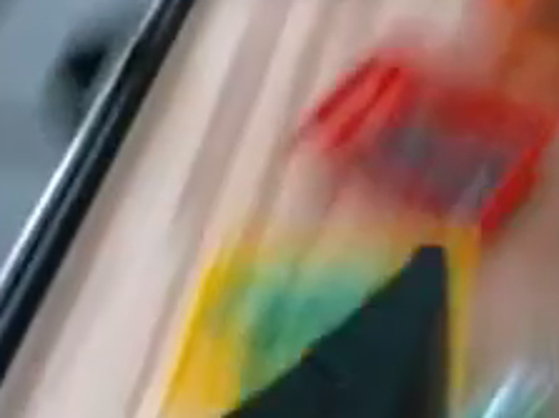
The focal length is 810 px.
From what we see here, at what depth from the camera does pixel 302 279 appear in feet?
1.624

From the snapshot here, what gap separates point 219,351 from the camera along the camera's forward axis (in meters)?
0.480

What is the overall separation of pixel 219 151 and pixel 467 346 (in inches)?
10.04

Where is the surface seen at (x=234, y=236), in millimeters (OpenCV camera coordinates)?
(-28, 18, 578)

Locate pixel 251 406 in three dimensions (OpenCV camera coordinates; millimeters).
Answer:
(-2, 16, 69)

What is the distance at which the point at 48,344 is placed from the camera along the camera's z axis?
0.569 meters

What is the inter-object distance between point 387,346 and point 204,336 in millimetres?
410

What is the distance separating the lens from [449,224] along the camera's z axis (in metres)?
0.484

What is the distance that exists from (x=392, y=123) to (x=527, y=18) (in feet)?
0.541

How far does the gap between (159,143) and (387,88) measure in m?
0.193

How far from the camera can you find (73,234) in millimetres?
623

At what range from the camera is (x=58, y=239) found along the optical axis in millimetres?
612

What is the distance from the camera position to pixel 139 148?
0.663 metres

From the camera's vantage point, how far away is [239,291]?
0.501 meters

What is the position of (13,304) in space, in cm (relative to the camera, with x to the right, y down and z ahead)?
(-16.6, 6.0, 57.0)

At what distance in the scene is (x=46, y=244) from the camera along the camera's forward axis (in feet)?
1.974

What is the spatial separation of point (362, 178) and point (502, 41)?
0.591ft

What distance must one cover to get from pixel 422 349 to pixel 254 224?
0.495 meters
